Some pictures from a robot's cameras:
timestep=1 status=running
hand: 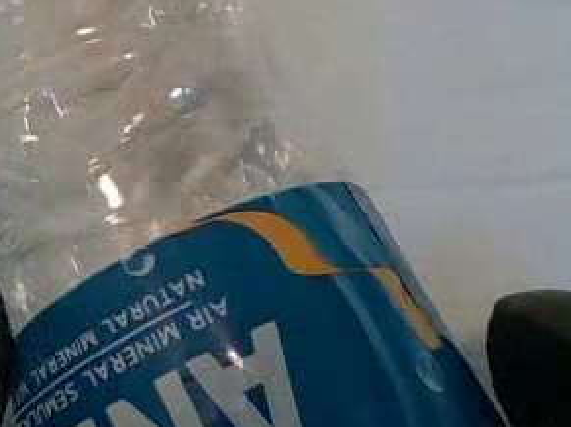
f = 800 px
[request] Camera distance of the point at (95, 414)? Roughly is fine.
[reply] Around 8 centimeters.
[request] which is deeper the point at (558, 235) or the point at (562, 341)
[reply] That would be the point at (558, 235).
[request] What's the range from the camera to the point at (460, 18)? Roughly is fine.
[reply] Roughly 14 centimeters from the viewpoint.
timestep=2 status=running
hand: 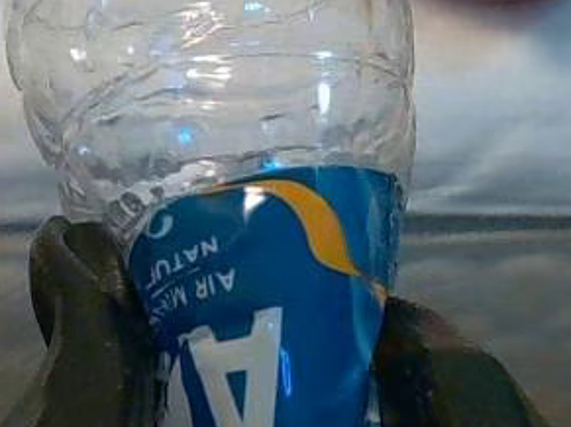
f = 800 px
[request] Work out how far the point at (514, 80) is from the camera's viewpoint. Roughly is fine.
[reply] Roughly 52 centimeters.
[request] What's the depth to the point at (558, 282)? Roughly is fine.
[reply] Roughly 53 centimeters.
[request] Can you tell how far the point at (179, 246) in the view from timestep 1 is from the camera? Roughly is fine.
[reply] Around 9 centimeters.
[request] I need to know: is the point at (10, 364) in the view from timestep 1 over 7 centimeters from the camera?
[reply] yep
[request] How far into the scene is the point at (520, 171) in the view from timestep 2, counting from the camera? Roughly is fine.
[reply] Close to 50 centimeters.
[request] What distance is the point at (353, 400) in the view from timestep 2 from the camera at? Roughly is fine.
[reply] Approximately 8 centimeters.
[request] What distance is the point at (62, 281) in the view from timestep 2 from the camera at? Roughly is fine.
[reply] The point at (62, 281) in the view from timestep 2 sits about 8 centimeters away.
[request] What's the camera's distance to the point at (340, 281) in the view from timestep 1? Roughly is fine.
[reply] Roughly 9 centimeters from the viewpoint.
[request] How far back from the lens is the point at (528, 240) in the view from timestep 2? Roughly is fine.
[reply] It's 51 centimeters away.
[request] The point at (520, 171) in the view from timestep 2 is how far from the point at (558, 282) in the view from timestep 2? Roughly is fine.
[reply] Best guess: 8 centimeters.
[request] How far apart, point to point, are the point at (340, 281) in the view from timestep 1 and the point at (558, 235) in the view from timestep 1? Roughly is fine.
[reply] It's about 5 centimeters.
